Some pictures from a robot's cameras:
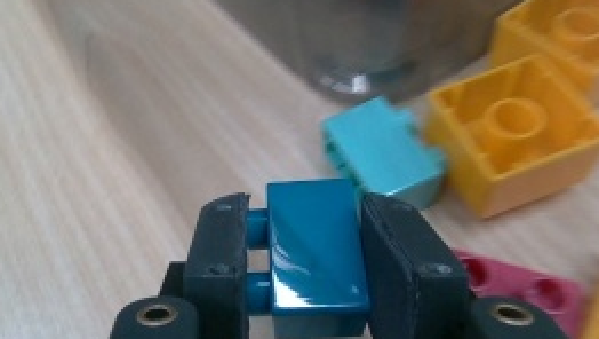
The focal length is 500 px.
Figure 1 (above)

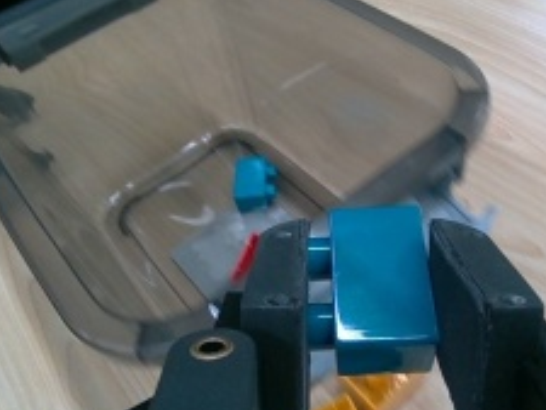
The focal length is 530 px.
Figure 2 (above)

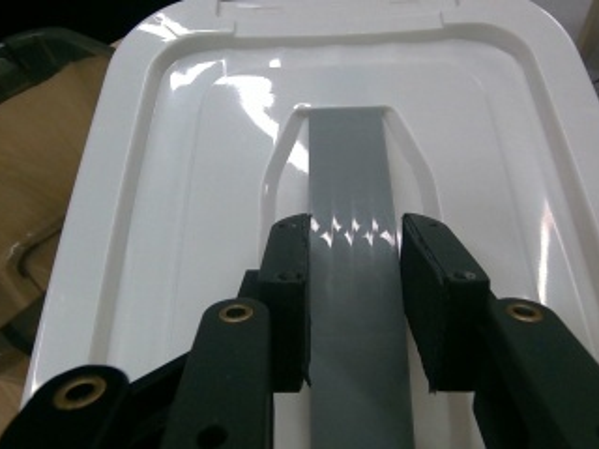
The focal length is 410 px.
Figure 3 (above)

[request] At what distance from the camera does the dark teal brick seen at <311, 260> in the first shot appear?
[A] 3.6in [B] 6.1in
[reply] [A]
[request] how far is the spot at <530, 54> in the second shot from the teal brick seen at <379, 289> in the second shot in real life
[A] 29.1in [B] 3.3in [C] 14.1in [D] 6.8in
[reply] [C]
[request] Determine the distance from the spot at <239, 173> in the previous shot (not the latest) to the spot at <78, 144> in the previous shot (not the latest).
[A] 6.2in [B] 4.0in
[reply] [B]
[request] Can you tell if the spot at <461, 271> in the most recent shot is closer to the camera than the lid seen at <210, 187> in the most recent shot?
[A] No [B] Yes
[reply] [B]
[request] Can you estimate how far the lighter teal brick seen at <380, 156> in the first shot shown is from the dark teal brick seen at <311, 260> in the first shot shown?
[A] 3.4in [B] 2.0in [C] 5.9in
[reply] [B]
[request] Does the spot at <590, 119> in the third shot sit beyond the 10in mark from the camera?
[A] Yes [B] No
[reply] [B]
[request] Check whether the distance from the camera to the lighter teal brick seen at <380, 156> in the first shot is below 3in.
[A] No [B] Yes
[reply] [A]
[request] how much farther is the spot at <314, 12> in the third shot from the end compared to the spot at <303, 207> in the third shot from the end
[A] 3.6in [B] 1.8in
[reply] [A]
